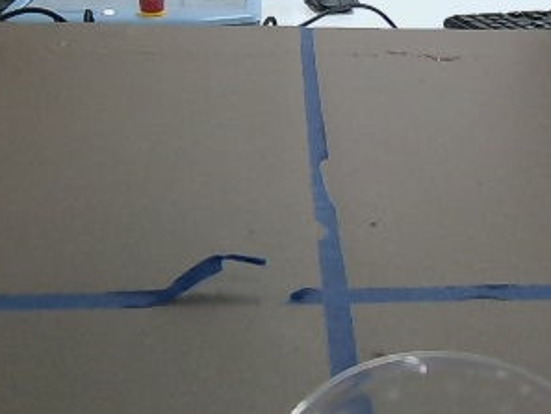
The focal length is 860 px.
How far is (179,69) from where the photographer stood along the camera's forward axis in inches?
23.30

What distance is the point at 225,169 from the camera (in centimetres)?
44.4

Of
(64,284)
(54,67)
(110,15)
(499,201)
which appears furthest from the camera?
(110,15)

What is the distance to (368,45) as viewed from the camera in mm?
648

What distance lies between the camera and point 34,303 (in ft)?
1.10

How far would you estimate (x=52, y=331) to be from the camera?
31.9 cm

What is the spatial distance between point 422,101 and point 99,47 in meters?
0.25

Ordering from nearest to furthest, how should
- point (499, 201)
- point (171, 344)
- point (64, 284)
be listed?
point (171, 344) → point (64, 284) → point (499, 201)

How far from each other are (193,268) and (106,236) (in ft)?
0.16

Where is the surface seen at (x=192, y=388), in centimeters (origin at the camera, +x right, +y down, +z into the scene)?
(-2.6, 5.8, 29.0)

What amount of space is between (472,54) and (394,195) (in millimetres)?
260

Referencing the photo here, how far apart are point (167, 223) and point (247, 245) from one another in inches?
1.65

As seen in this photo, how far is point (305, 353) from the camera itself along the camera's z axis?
306 millimetres

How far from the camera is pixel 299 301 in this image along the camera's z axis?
0.33 meters

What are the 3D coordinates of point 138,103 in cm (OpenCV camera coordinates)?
(-8.3, -6.4, 52.9)

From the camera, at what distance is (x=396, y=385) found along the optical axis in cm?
26.1

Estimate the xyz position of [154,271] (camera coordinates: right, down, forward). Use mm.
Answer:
(-48, 25, 355)

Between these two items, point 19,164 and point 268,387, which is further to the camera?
point 19,164

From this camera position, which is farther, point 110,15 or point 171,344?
point 110,15

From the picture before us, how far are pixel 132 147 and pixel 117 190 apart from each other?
53 millimetres

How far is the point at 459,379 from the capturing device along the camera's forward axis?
263 millimetres

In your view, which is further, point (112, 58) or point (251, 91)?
point (112, 58)

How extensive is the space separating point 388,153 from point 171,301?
0.576 feet
